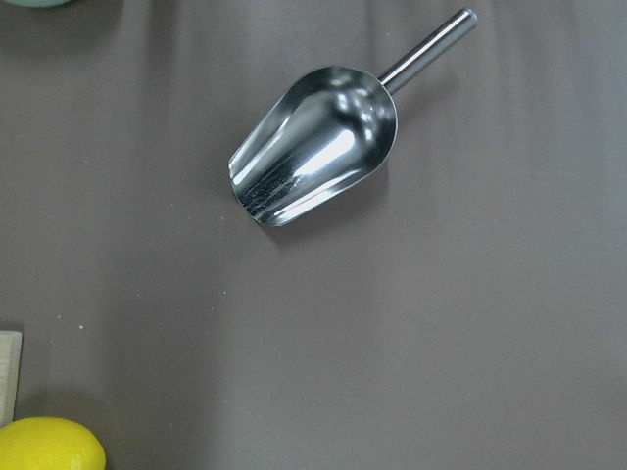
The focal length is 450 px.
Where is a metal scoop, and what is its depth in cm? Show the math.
Position in the image: (327, 134)
Edge pixels: (318, 70), (392, 144)
Apparent size = √((392 - 318)² + (144 - 70)²) = 105 px
Actual size ≈ 8.4 cm
Distance from the camera = focal length × actual size / apparent size = 450 × 8.4 / 105 = 36.0 cm
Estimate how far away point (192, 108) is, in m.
0.40
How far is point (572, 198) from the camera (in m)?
0.40
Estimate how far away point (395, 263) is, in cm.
38.7
